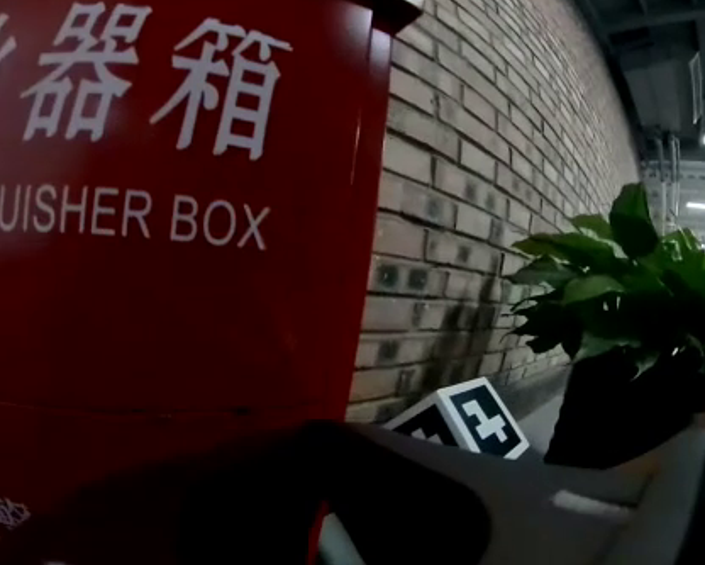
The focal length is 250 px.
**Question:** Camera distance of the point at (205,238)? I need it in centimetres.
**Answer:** About 8.7 centimetres.

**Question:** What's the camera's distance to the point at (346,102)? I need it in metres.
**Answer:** It's 0.108 metres away.

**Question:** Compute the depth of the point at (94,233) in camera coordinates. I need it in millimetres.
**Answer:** The depth is 64 millimetres.

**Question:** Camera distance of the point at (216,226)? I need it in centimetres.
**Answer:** Estimated at 8.8 centimetres.

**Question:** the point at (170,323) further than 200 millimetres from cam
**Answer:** no

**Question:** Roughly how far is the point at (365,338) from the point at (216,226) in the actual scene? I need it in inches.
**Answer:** Just about 12.5 inches.

